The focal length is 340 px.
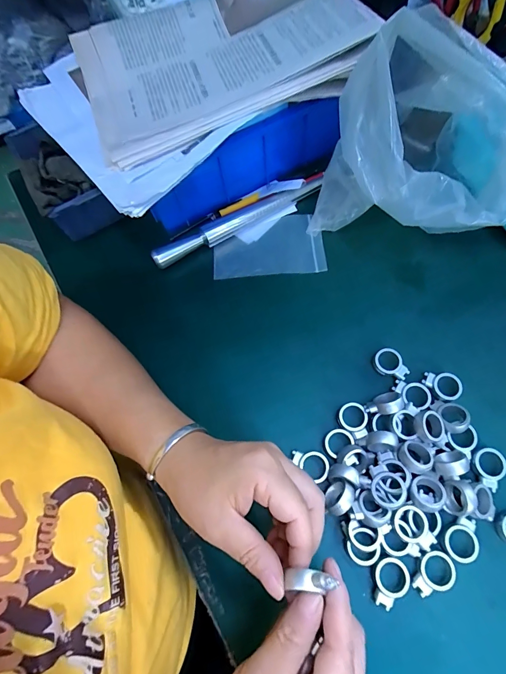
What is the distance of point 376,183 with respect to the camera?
10.94 inches

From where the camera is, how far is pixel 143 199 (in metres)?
0.303

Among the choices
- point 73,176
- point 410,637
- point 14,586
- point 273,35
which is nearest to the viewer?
point 14,586

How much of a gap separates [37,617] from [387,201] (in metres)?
0.344

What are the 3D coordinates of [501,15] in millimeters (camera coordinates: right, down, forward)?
(225, -291, 291)

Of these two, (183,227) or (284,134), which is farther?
(183,227)

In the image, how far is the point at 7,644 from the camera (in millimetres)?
161

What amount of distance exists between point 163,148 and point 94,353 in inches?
7.85

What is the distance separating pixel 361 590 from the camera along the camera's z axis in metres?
0.260

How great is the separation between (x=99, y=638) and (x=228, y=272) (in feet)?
1.014

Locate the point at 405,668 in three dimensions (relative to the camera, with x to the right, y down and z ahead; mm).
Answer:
(112, 242, 244)

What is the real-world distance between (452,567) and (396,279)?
258 mm

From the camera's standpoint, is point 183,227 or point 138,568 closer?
point 138,568

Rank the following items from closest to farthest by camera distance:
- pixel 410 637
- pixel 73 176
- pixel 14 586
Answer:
pixel 14 586, pixel 410 637, pixel 73 176

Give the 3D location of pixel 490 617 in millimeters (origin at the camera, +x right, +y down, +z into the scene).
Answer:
(179, 210, 246)

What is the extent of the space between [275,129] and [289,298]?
17.7cm

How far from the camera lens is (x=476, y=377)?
30.8 cm

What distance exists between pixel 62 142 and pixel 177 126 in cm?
13.6

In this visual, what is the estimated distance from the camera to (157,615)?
258 mm

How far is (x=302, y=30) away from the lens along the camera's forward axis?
1.033ft

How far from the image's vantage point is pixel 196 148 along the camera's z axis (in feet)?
1.045

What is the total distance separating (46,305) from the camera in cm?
27.4

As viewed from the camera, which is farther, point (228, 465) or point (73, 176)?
point (73, 176)
